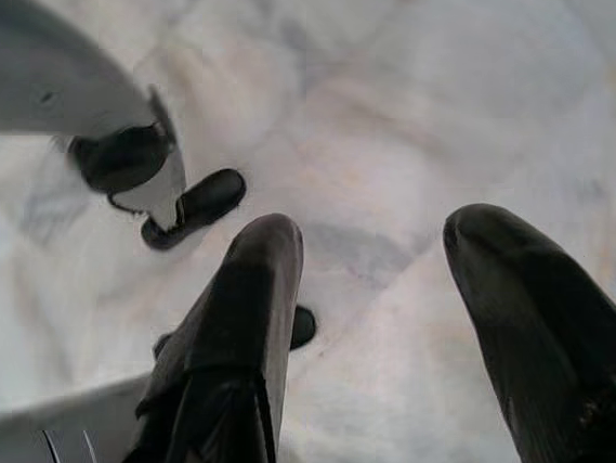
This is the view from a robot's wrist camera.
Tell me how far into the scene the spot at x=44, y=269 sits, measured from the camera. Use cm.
76.2 centimetres
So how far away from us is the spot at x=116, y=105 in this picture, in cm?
31.8 centimetres
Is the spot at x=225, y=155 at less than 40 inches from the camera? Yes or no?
Yes
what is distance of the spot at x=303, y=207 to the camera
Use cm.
72.0 centimetres
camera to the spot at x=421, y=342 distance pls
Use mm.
681 millimetres
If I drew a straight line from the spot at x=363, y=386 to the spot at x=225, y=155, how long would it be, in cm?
43.4 centimetres
